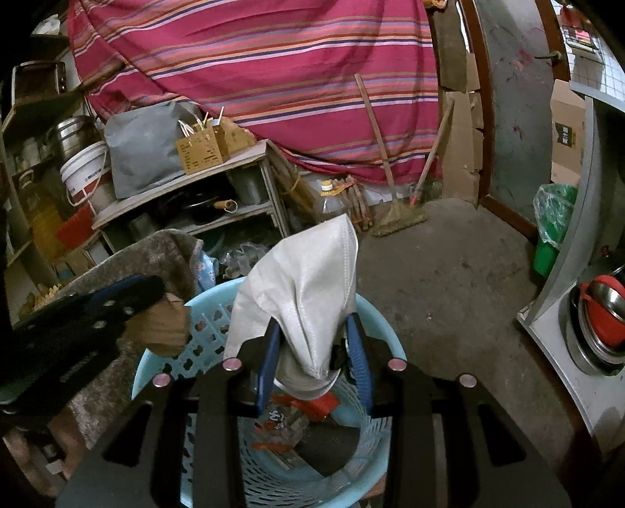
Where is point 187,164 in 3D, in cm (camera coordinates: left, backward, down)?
(43.0, -69.8, -31.6)

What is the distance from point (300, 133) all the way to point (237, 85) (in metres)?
0.387

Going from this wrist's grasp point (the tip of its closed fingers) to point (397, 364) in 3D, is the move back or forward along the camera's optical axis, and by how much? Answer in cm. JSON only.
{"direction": "back", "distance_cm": 5.5}

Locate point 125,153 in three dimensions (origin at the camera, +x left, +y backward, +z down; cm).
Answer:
(73.3, -65.8, -40.3)

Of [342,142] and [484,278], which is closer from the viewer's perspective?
[484,278]

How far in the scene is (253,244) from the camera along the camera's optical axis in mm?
986

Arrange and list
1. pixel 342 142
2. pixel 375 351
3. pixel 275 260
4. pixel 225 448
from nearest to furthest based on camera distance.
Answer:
pixel 225 448, pixel 375 351, pixel 275 260, pixel 342 142

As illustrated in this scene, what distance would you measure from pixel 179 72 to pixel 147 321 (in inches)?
45.95

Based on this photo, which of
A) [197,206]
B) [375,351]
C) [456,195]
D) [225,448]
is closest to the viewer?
[225,448]

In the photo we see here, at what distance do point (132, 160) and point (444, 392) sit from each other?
3.468ft

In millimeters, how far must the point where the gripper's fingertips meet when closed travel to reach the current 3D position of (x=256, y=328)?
40

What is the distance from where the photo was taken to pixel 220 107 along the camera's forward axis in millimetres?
877

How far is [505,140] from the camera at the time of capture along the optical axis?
85.1 centimetres

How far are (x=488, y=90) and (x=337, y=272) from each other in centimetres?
142.4

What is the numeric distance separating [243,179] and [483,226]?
3.996 ft

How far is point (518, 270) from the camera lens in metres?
0.786

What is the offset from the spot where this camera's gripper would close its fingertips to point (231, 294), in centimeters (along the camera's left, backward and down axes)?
(9.7, -13.8, 0.8)

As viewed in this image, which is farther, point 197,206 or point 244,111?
point 244,111

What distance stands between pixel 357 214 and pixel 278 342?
1.130m

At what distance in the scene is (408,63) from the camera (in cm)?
88.7

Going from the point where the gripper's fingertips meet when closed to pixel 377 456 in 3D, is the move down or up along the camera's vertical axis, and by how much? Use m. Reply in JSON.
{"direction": "down", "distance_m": 0.094}

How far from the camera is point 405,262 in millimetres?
998

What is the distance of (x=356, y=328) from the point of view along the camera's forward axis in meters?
0.103

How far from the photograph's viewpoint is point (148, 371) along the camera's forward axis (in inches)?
7.13

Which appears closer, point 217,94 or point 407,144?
point 217,94

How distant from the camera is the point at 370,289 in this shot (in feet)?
3.038

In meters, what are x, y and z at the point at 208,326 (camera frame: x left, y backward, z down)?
(0.128, -0.263, 0.084)
